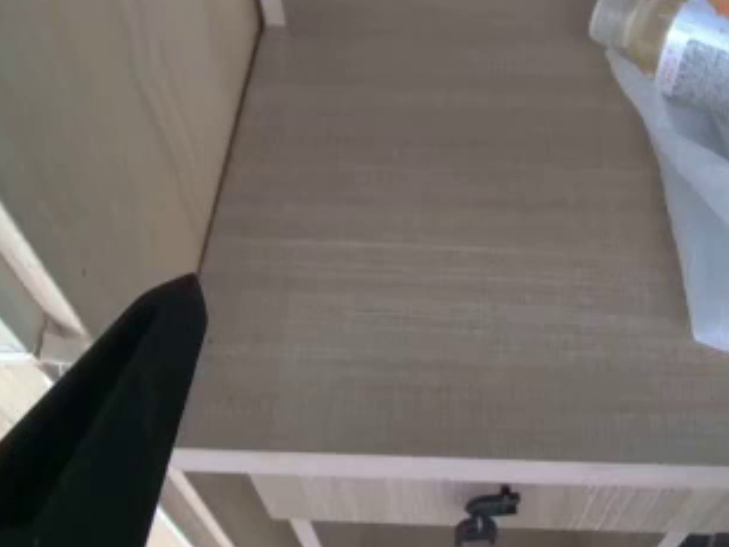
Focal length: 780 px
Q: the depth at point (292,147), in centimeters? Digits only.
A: 49.3
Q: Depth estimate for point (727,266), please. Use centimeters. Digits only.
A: 37.5
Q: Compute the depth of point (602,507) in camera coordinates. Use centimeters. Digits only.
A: 44.6
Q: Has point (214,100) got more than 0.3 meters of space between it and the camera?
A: Yep
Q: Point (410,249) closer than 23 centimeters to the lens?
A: Nope
